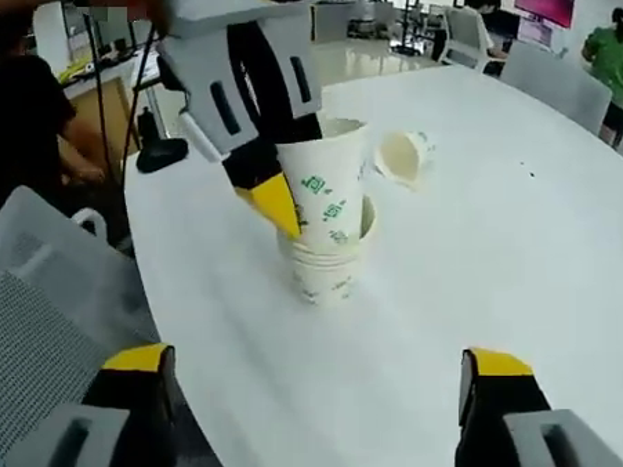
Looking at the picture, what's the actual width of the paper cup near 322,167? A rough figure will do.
Approx. 5 cm.
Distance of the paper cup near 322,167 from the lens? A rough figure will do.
Approx. 16 cm.
